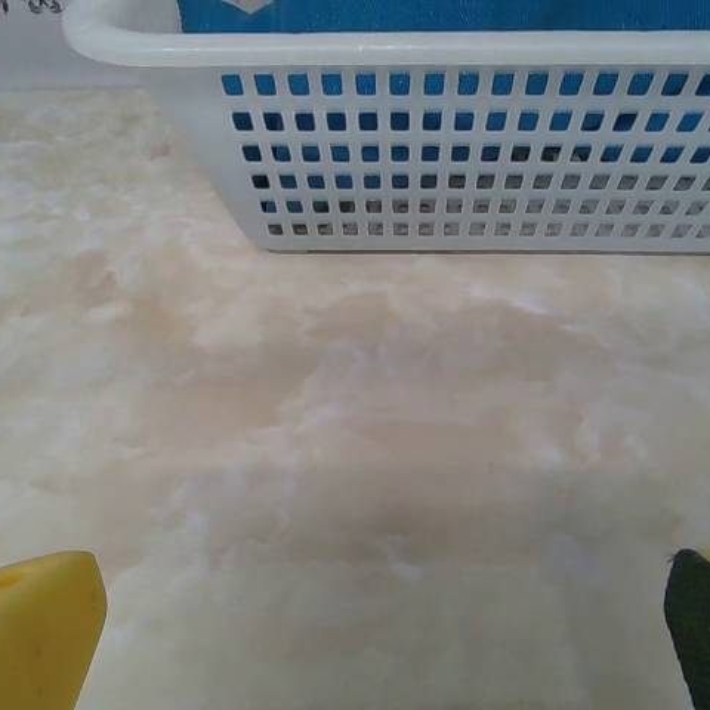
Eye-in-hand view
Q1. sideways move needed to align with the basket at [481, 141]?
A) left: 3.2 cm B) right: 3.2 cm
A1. B

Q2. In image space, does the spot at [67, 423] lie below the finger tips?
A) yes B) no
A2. B

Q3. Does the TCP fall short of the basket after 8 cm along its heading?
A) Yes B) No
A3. A

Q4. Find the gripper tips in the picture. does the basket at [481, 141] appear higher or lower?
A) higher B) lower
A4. A

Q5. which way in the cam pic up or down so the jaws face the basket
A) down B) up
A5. B

